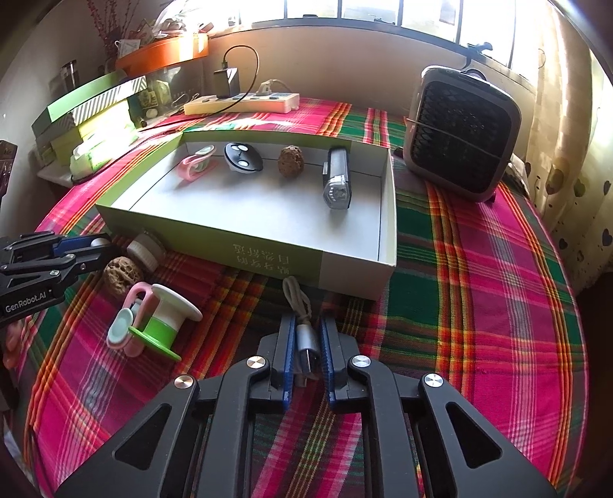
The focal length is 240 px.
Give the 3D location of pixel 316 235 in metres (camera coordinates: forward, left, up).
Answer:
(0.168, -0.008, 0.015)

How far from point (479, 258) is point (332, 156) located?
155 millimetres

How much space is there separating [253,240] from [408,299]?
0.328ft

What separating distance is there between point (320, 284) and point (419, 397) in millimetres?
83

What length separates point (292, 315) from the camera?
0.367 ft

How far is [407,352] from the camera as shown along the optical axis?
0.115 metres

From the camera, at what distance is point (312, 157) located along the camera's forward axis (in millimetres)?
223

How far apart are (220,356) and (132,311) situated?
5.7 cm

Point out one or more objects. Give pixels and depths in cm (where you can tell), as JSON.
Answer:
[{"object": "small grey fan", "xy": [463, 130], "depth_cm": 16.0}, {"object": "grey USB cable", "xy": [305, 333]}]

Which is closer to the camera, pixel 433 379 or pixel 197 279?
pixel 433 379

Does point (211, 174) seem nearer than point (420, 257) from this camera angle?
No

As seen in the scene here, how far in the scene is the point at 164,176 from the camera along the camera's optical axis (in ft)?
0.733

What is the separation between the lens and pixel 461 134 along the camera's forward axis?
0.540 feet

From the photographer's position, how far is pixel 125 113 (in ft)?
1.138

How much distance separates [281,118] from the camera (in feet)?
1.120

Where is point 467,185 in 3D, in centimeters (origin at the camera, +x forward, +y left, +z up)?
(19.0, -16.5, 7.3)

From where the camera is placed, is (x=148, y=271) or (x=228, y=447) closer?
(x=228, y=447)

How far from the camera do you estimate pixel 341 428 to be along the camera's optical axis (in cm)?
9.1
